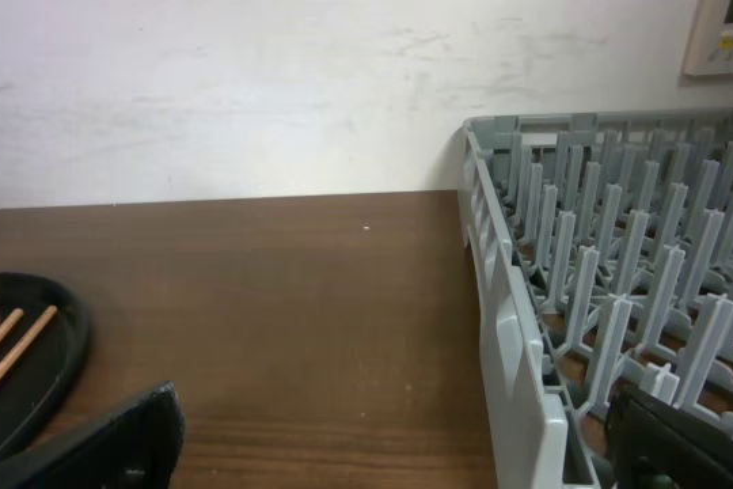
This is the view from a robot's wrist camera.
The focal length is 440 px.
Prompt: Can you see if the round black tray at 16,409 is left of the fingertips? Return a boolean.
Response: true

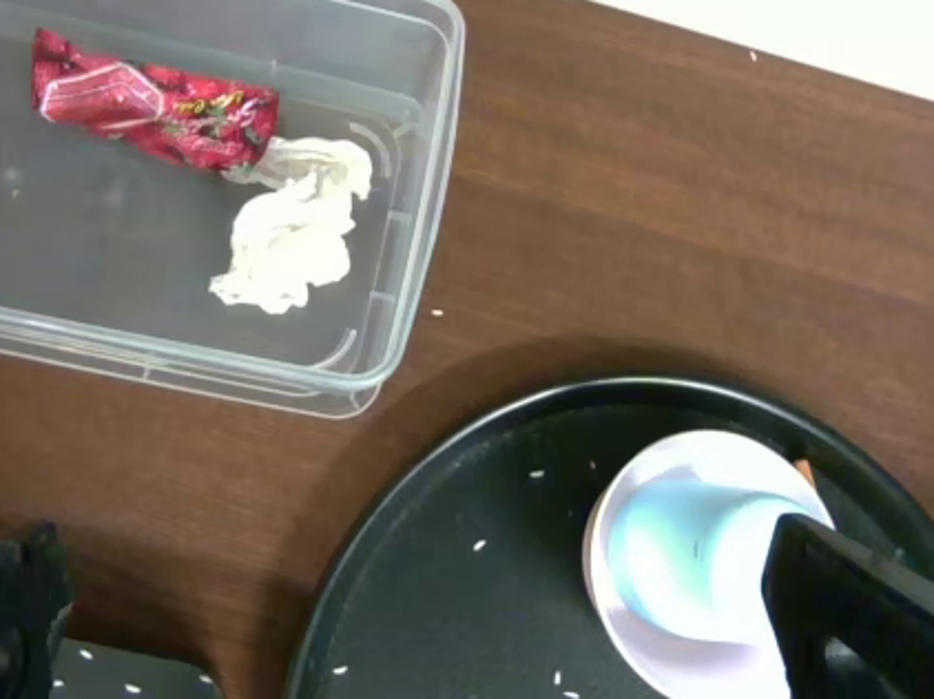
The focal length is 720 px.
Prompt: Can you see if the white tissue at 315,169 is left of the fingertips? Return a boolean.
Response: true

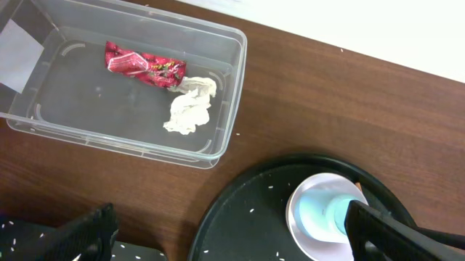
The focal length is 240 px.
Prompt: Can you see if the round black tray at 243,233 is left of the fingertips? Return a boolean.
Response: false

